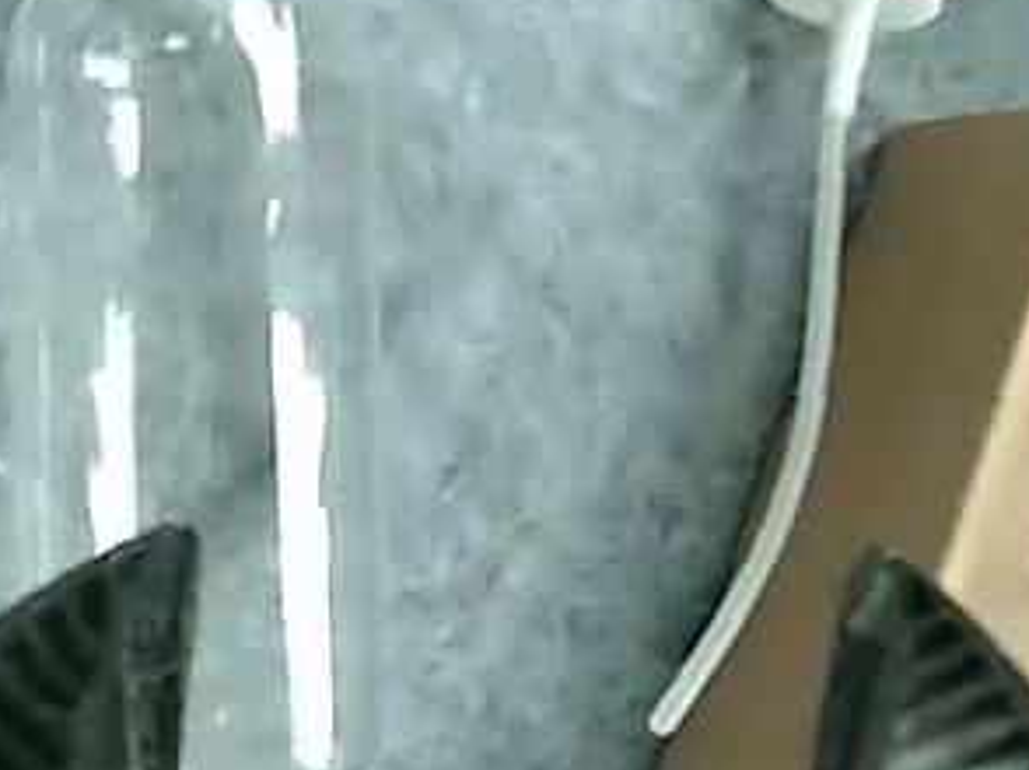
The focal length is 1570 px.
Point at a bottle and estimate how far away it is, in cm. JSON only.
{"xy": [194, 176], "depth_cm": 19.8}
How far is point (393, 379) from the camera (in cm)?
20.9
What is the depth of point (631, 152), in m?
0.222
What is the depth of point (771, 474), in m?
0.226
